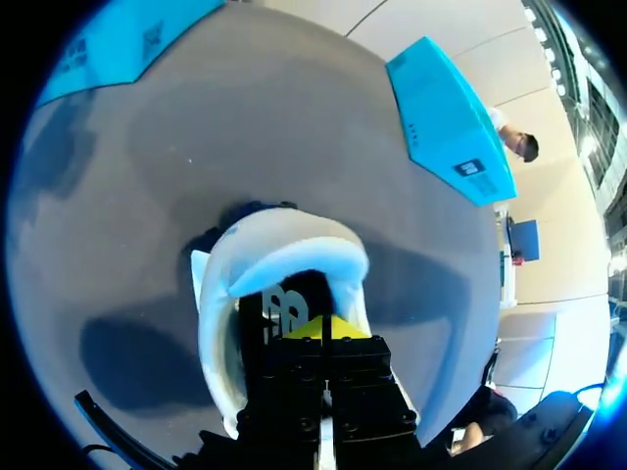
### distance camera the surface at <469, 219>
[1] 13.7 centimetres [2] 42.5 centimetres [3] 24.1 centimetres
2

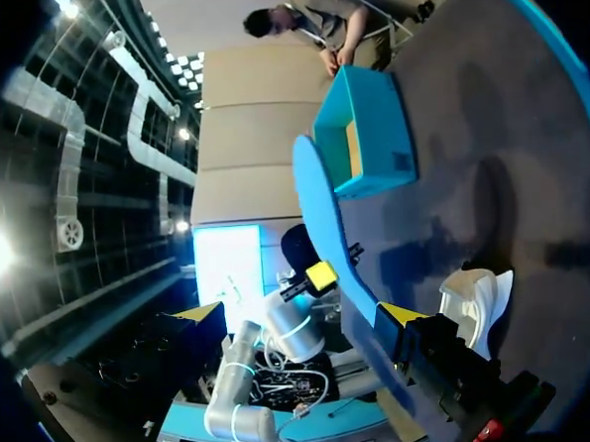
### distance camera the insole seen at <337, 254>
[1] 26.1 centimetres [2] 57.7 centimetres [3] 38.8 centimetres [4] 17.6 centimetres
4

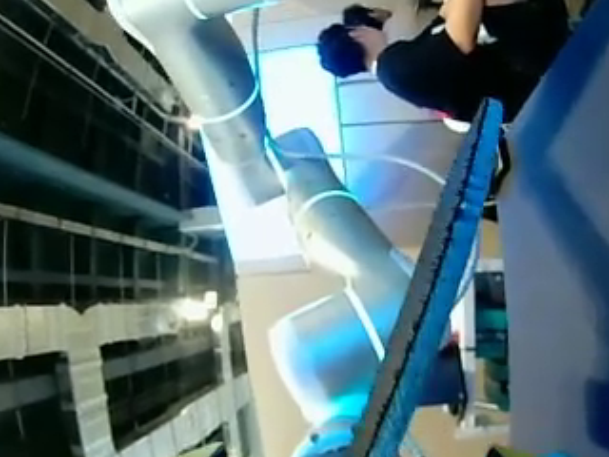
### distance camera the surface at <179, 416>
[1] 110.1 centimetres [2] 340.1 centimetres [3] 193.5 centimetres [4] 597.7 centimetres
4

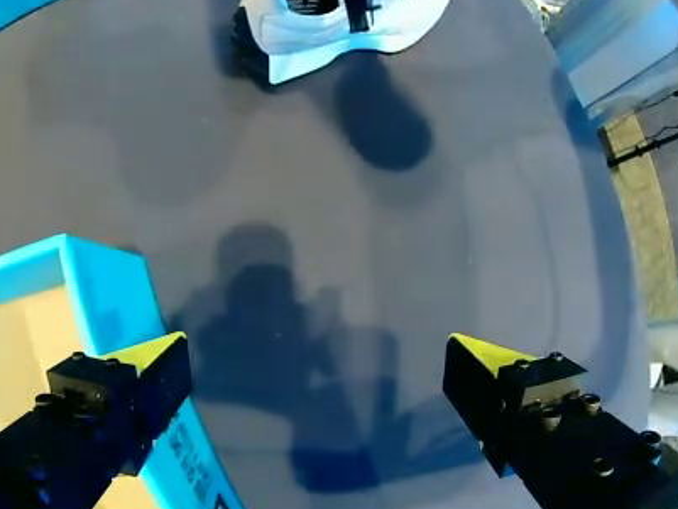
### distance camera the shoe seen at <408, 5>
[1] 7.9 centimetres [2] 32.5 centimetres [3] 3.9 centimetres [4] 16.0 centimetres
2

